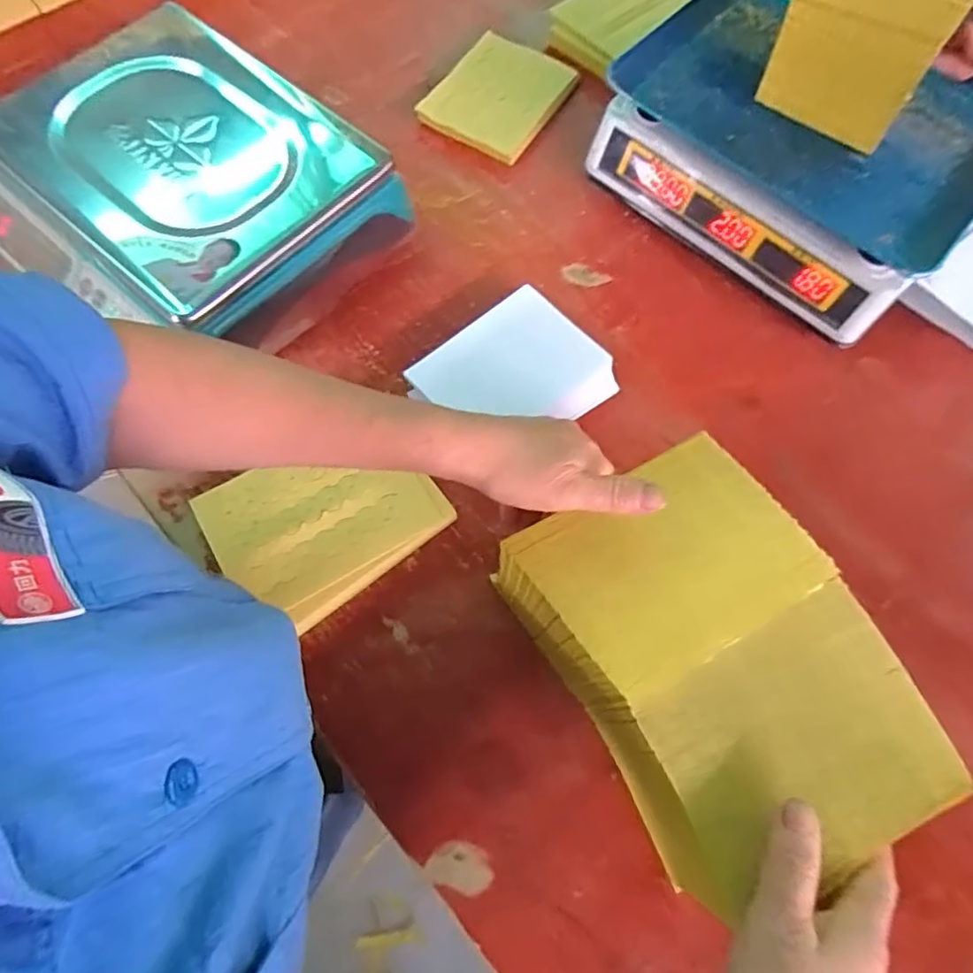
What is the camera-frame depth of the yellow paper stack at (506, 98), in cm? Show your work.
Opposite edges: (533, 48), (459, 142)
Real span parallel to the image plane ≈ 13.5 cm
Span in the image = √((533 - 459)² + (142 - 48)²) = 120 px
Focal length ≈ 590 px
Distance from the camera = focal length × real span / span in the image = 590 × 13.5 / 120 = 66.4 cm
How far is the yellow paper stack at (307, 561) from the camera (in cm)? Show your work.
Opposite edges: (259, 600), (427, 477)
Real span parallel to the image plane ≈ 16.8 cm
Span in the image = √((427 - 259)² + (600 - 477)²) = 208 px
Distance from the camera = focal length × real span / span in the image = 590 × 16.8 / 208 = 47.7 cm
